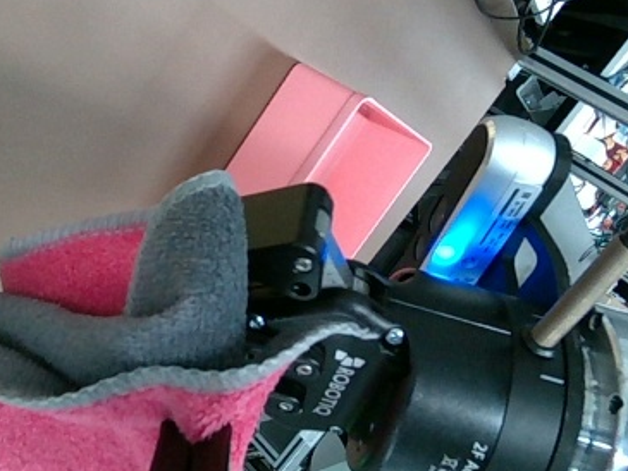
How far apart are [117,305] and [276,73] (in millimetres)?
608

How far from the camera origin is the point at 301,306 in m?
0.198

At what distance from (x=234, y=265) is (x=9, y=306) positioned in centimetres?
6.4

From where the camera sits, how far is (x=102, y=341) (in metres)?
0.154

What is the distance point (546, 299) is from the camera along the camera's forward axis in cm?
25.3

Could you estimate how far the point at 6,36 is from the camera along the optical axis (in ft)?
1.555

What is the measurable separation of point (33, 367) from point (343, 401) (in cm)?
10.8

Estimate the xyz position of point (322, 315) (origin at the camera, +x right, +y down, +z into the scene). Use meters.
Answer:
(0.002, 0.023, 0.196)

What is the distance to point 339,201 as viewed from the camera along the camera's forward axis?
1014mm

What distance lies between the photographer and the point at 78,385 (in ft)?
0.518

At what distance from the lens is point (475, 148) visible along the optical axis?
0.884ft

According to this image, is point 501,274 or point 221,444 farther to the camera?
point 501,274

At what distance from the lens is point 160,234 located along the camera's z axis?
0.552 ft

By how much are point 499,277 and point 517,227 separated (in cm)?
2.2

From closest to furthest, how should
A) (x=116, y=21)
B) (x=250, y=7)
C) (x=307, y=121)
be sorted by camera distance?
(x=116, y=21)
(x=250, y=7)
(x=307, y=121)

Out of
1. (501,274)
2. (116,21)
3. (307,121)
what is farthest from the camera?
(307,121)

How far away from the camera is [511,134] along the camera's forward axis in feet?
0.848

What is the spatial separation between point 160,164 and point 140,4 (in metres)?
0.194

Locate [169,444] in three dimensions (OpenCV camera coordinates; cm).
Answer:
(-3.2, 4.6, 14.6)

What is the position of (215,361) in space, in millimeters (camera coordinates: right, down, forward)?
(-24, 30, 158)

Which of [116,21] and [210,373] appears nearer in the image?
[210,373]

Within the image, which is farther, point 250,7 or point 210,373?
point 250,7

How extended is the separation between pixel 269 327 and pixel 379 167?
821mm
